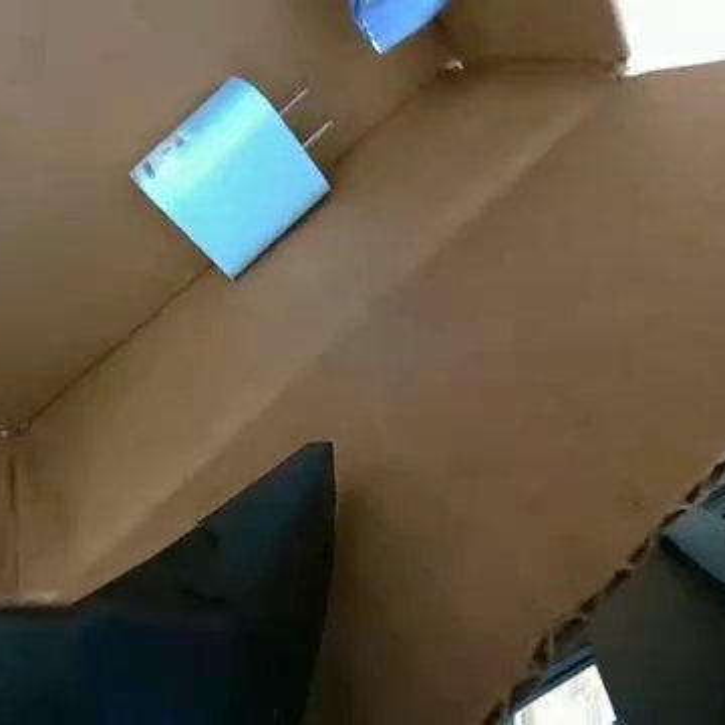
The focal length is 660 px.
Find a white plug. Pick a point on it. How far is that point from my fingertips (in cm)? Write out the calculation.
Where the fingertips would meet: pixel (447, 473), depth ≈ 10.9 cm
White plug: pixel (232, 180), depth ≈ 19.4 cm
Ahead = object depth - fingertip depth = 19.4 - 10.9 = 8.5 cm
Right of the fingertips ≈ -5.5 cm
Down from the fingertips ≈ -7.2 cm
Straight-line distance = sqrt(ahead^2 + right^2 + down^2) = sqrt(8.5^2 + (-5.5)^2 + (-7.2)^2) = 12.4 cm
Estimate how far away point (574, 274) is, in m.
0.119
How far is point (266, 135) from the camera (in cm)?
19.4
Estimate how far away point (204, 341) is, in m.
0.187
